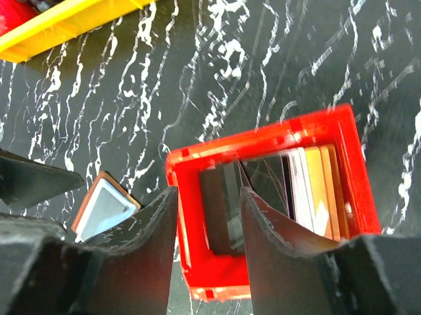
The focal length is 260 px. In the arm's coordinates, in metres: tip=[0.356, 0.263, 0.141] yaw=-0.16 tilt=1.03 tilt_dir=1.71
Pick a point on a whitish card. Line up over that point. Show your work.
Whitish card: pixel (298, 186)
Spot straight below the gripper: (266, 188)
Error right in the image ≈ 0.034 m
Error up in the image ≈ 0.002 m
Image right, in the arm's axes = (cos(yaw), sin(yaw)) = (cos(-0.16), sin(-0.16)) = (0.987, -0.159)
Image up, in the arm's axes = (-sin(yaw), cos(yaw)) = (0.159, 0.987)
Move = error right * image right + error up * image up = 0.034 * (0.987, -0.159) + 0.002 * (0.159, 0.987) = (0.034, -0.003) m
Goal = tip + move = (0.356, 0.263) + (0.034, -0.003) = (0.390, 0.260) m
Length of the move = sqrt(0.034^2 + (-0.003)^2) = 0.034 m
Lined up before moving (within 0.02 m)? 0.034 >= 0.02, so no
